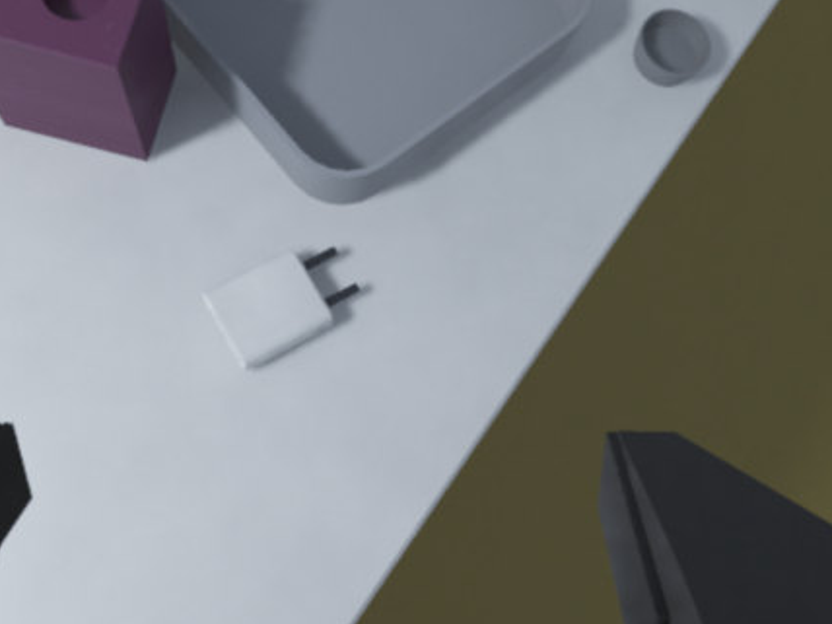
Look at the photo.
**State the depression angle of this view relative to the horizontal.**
About 72°.

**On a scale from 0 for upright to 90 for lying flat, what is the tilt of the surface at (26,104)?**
About 0°.

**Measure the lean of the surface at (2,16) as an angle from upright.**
About 90°.

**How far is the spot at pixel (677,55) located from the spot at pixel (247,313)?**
About 25 cm.

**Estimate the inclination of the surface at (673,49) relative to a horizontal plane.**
About 0°.

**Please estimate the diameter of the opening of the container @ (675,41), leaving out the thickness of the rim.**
About 3 cm.

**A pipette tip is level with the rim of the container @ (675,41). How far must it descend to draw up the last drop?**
About 1 cm.

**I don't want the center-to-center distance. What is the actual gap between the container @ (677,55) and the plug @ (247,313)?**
About 18 cm.

